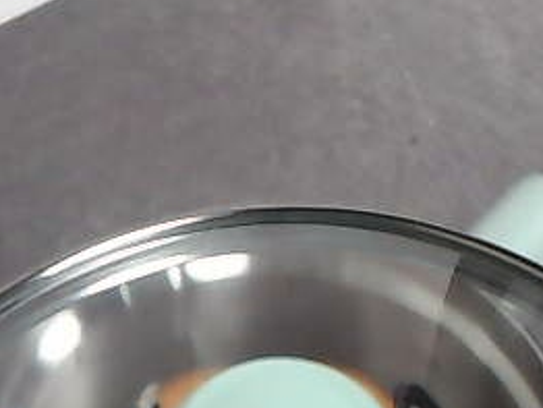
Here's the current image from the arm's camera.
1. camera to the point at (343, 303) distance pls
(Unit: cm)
The camera sees the point at (343, 303) at a depth of 19.6 centimetres.
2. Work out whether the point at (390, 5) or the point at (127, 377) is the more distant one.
As for the point at (390, 5) and the point at (127, 377), the farther away is the point at (390, 5).
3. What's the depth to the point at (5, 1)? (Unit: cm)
The z-distance from the camera to the point at (5, 1) is 64.6 centimetres.
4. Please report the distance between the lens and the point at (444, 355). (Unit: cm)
The camera depth at the point at (444, 355) is 19.0 centimetres.
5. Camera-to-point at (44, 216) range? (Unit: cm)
From where the picture was taken, the point at (44, 216) is about 50.3 centimetres away.
